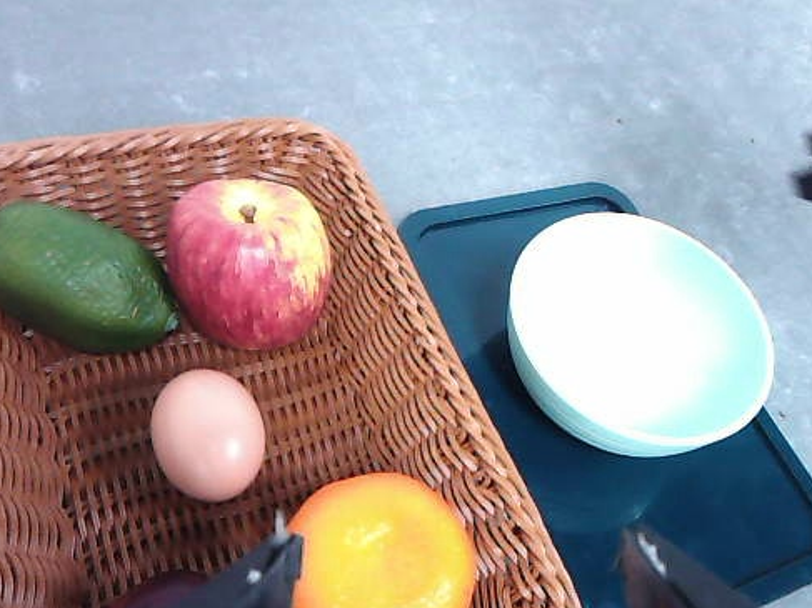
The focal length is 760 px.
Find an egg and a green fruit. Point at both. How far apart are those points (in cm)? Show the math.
Egg: at (207, 428), depth: about 30.1 cm
Green fruit: at (55, 267), depth: about 30.7 cm
Gap in the image plane: about 9.0 cm
Depth gap = 30.7 - 30.1 = 0.6 cm
Total distance = sqrt(gap in the image plane^2 + depth gap^2) = sqrt(9.0^2 + 0.6^2) = 9.0 cm
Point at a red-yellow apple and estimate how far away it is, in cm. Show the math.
Pixel: (249, 262)
Edge pixels: (248, 180), (248, 347)
Size in pixels = 347 - 180 = 167 px
Physical size: about 7.5 cm
Depth = focal length * physical size / size in pixels = 760 * 7.5 / 167 = 34.1 cm
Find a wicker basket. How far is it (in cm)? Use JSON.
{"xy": [59, 513], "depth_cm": 30.4}
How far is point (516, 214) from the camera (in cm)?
47.4
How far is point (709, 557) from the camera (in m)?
0.38
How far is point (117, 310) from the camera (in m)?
0.32
